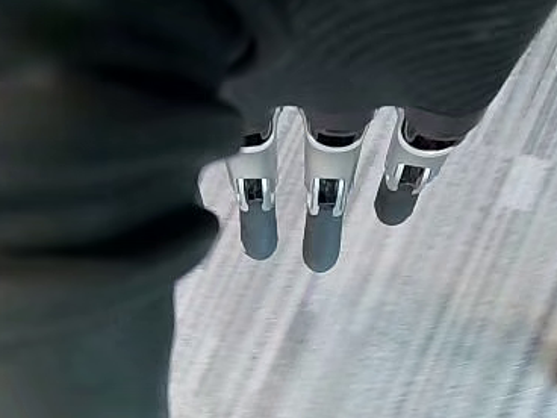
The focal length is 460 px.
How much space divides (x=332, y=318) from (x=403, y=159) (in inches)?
16.89

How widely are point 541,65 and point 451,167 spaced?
155mm

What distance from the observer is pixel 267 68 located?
0.212 feet

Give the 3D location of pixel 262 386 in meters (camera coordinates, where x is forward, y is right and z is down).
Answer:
(0.545, -0.020, 0.222)

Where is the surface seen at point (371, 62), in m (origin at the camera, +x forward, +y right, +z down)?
(0.072, 0.014, -0.022)

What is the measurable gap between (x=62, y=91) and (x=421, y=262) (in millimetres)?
525

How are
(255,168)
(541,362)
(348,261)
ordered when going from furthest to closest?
1. (348,261)
2. (541,362)
3. (255,168)

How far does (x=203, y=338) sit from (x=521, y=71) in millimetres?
514

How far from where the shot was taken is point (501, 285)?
0.491 metres

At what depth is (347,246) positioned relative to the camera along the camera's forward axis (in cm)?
56.2

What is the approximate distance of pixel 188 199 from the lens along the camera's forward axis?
0.061 meters

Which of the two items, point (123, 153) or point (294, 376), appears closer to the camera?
point (123, 153)

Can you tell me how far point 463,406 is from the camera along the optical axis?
0.465 metres

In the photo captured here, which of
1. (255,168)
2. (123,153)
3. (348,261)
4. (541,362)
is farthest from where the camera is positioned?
(348,261)

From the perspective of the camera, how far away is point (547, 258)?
48.5 centimetres

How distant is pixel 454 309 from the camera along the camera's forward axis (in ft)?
1.637

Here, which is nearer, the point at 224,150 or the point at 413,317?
the point at 224,150

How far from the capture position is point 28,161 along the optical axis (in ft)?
0.144

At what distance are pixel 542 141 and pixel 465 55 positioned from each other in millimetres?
531

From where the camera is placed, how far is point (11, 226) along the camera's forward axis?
46 mm

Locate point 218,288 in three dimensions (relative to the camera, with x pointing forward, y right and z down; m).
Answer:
(0.607, -0.081, 0.108)

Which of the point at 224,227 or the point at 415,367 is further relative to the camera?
the point at 224,227

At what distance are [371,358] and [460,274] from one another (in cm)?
14.0
